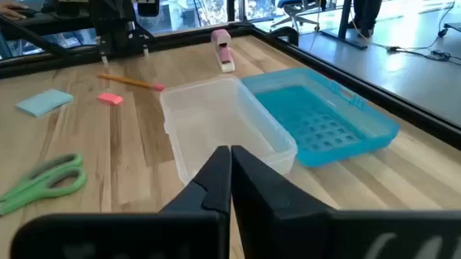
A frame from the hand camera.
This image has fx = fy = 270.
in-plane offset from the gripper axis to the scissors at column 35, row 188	Left 21 centimetres / down 14 centimetres
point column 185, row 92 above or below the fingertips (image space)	Above
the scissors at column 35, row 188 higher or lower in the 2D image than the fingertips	Lower
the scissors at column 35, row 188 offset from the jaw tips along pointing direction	16 centimetres
